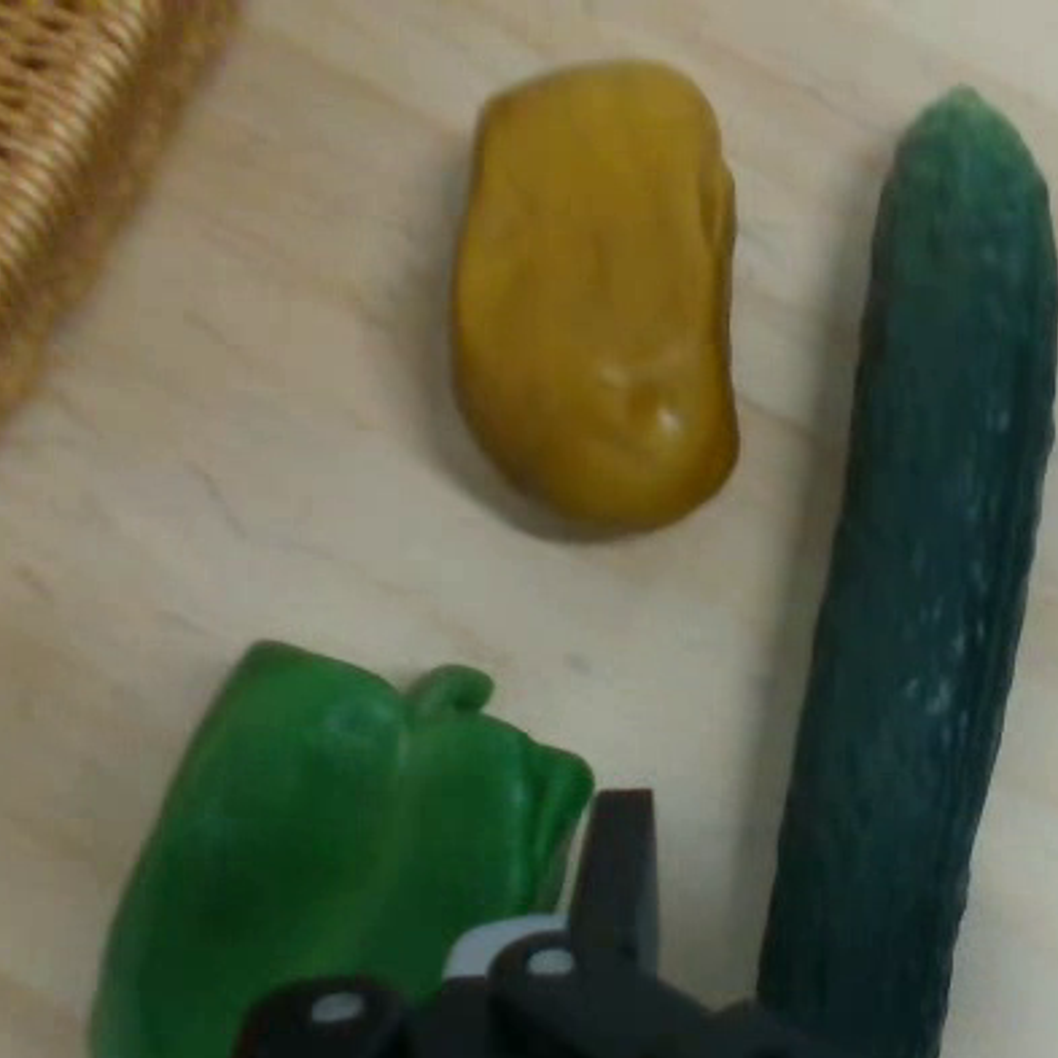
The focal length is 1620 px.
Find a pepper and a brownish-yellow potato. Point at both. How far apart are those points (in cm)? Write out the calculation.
Pepper: at (316, 862), depth ≈ 24.7 cm
Brownish-yellow potato: at (596, 300), depth ≈ 29.1 cm
Difference in the image plane ≈ 10.2 cm
Depth difference = 29.1 − 24.7 = 4.4 cm
Straight-line distance = √(difference in the image plane² + depth difference²) = √(10.2² + 4.4²) = 11.1 cm
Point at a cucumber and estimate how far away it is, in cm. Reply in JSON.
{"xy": [919, 620], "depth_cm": 29.1}
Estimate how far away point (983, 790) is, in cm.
29.6
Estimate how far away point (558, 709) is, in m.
0.32
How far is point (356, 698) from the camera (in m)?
0.25
